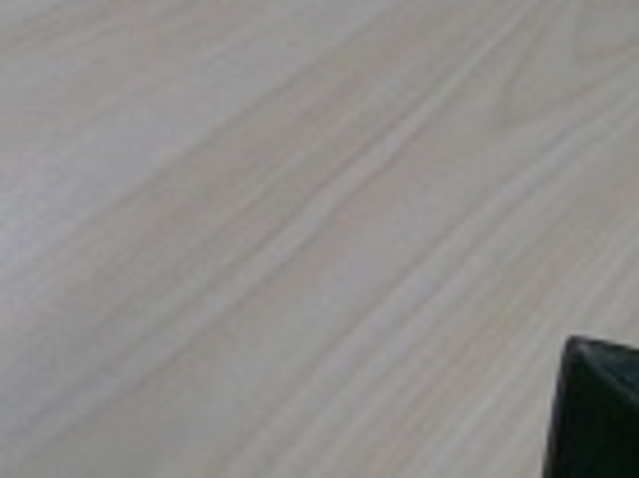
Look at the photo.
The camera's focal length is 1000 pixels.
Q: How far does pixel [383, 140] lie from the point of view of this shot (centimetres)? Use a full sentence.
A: Pixel [383, 140] has a depth from the camera of 22.1 cm.
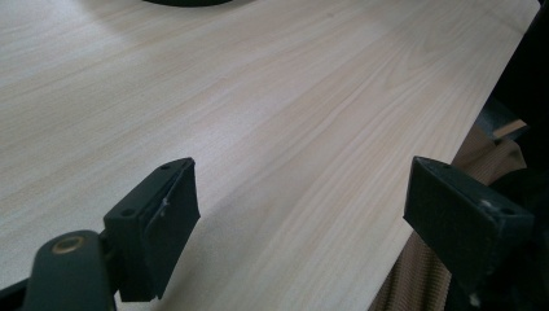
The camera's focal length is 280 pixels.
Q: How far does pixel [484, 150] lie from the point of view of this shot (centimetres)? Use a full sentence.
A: Pixel [484, 150] has a depth from the camera of 30.4 cm.
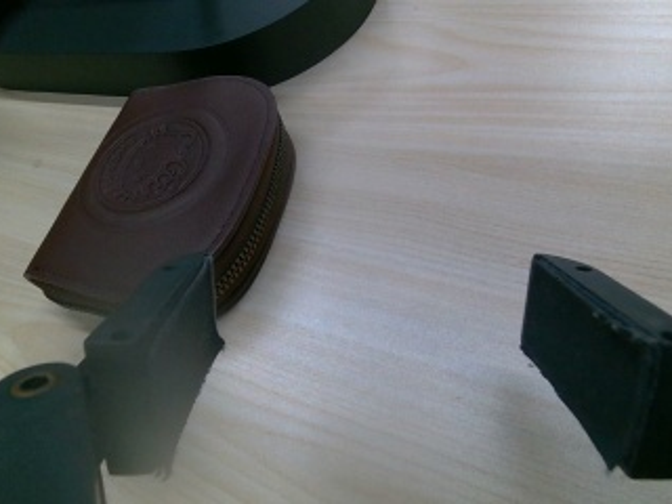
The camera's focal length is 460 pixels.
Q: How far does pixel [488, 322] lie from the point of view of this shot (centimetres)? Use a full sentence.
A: Pixel [488, 322] has a depth from the camera of 14.3 cm.
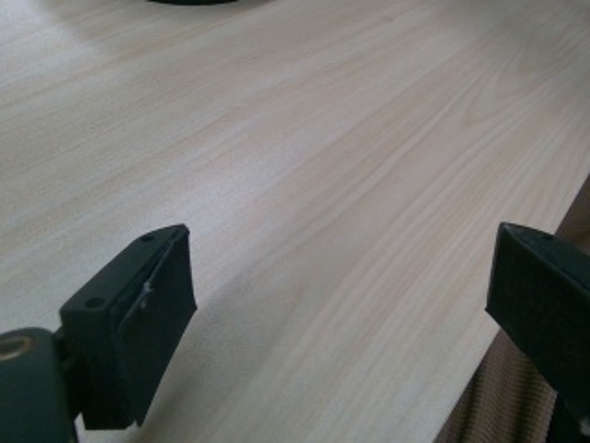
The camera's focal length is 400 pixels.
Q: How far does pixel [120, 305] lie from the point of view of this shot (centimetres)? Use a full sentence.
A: Pixel [120, 305] has a depth from the camera of 6.8 cm.
